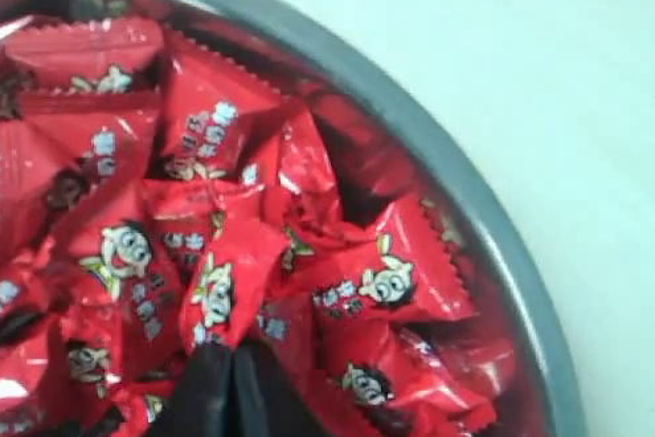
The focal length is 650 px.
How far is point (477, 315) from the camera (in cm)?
14.9
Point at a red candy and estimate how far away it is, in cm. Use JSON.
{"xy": [98, 57], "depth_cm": 13.2}
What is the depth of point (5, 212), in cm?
12.4
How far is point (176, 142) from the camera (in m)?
0.144
